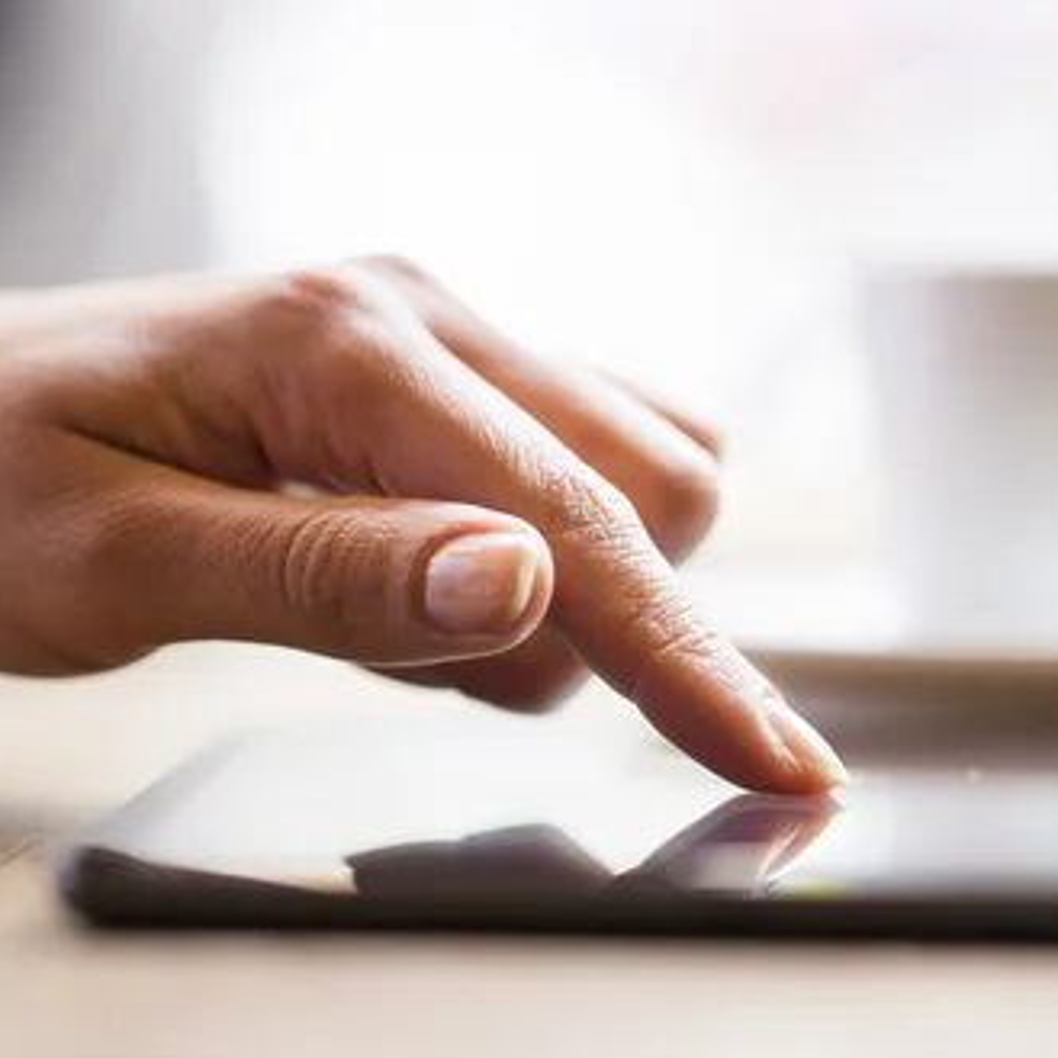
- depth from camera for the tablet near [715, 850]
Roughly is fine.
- ~446 mm
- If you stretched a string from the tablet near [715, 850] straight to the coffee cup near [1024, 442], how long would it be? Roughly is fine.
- ~192 mm
